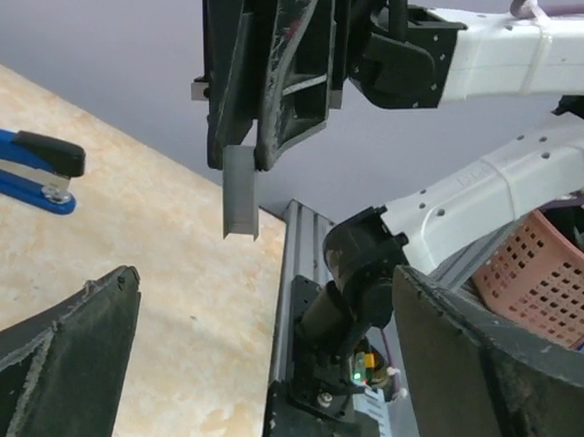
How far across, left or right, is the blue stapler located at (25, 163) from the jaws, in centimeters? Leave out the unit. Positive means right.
-22.1

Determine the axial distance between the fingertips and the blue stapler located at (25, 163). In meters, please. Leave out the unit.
0.248

